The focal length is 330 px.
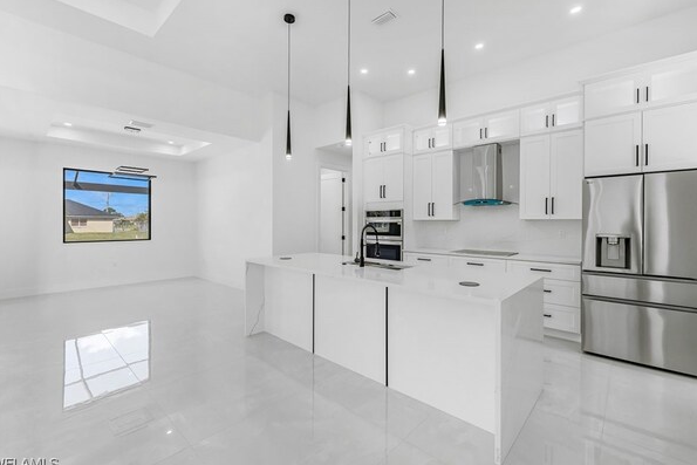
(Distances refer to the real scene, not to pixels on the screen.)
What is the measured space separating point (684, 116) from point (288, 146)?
147 inches

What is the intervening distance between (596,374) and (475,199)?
233 cm

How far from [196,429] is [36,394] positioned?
1440 mm

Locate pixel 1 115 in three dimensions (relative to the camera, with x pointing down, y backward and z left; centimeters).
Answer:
(-155, -441, 457)

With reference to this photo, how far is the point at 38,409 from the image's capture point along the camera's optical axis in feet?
7.58

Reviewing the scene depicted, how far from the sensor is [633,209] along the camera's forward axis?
9.83ft

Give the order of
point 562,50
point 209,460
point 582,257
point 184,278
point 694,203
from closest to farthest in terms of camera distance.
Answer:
point 209,460, point 694,203, point 582,257, point 562,50, point 184,278

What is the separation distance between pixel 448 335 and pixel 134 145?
7.01 meters

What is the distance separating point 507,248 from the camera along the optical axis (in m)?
4.51

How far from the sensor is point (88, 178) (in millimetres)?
6525

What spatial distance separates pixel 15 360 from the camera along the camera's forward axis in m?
3.10

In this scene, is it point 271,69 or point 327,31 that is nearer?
point 327,31

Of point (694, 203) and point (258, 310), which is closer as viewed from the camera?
point (694, 203)

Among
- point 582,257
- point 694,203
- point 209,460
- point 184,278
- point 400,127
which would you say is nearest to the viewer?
point 209,460

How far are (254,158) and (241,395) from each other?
4.41m

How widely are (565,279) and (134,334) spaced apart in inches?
190

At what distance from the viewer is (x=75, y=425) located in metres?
2.12

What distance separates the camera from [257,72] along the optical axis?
4.70m

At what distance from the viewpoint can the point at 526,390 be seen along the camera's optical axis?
7.10 feet

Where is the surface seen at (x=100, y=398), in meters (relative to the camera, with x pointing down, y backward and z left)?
(1.21, -2.45, 1.81)

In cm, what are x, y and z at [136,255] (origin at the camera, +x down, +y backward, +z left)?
(49, -715, 453)

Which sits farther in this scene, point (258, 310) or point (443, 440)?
point (258, 310)

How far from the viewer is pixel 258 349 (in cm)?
336
